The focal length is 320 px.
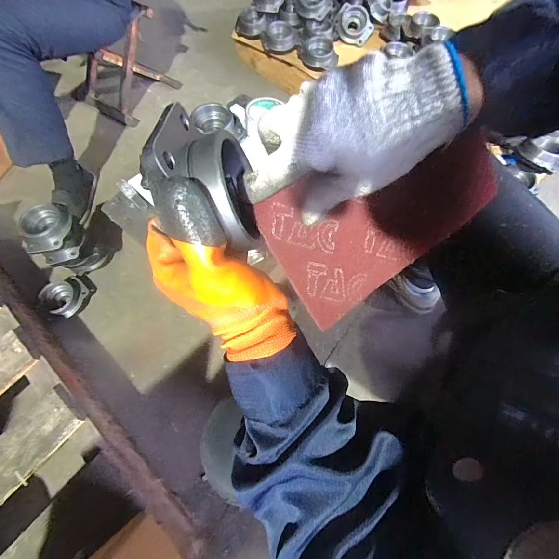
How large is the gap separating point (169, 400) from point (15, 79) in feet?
2.548

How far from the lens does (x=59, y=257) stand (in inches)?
28.73

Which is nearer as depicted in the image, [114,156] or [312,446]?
[312,446]

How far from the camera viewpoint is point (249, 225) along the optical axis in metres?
0.274

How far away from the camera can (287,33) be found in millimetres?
1017

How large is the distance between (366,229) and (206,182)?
0.144 m

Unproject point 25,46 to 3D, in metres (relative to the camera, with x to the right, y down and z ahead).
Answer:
(-0.525, -0.481, 0.662)

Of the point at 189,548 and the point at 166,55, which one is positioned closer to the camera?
the point at 189,548

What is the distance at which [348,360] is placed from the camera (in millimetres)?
757

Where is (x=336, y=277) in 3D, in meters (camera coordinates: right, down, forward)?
(0.049, -0.002, 0.277)

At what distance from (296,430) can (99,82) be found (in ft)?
4.526

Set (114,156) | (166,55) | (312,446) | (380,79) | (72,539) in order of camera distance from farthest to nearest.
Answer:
(166,55)
(114,156)
(72,539)
(312,446)
(380,79)

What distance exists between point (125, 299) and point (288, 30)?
38.04 inches

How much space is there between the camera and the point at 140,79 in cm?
114.8

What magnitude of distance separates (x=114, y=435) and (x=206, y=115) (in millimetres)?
658

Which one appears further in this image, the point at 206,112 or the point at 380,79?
the point at 206,112

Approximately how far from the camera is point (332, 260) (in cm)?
27.3

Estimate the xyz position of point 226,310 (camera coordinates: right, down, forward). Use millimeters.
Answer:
(-35, 20, 210)

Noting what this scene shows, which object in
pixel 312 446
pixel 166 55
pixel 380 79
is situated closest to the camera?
pixel 380 79

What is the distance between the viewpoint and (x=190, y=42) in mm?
1257

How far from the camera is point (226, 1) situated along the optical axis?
1.406m

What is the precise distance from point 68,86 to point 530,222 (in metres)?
1.590

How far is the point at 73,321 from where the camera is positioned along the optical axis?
799 millimetres
